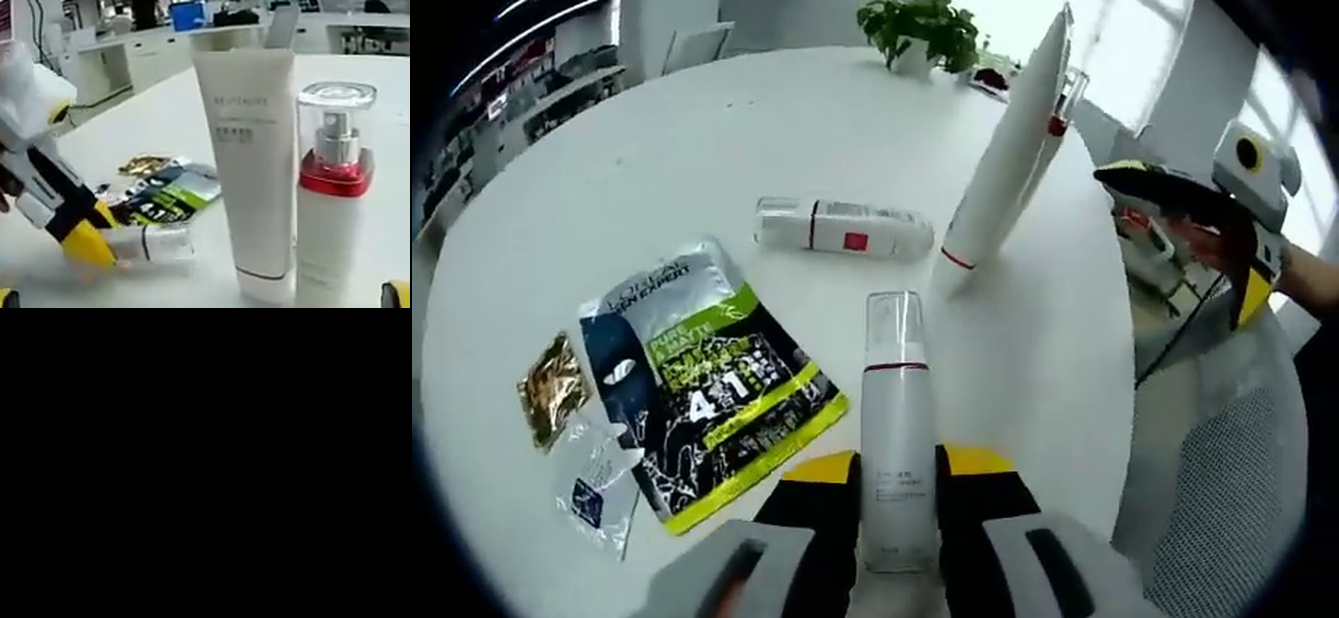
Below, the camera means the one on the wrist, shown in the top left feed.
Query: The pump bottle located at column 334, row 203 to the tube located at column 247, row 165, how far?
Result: Straight line: 5.7 cm.
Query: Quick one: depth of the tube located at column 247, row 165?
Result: I'd say 18.9 cm.
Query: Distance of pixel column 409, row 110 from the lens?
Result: 51.6 cm.
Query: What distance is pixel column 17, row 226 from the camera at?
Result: 39.0 cm from the camera.
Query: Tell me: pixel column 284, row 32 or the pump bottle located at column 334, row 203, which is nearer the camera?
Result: The pump bottle located at column 334, row 203 is nearer the lens.
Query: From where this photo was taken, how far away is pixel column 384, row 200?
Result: Approximately 31.8 cm.
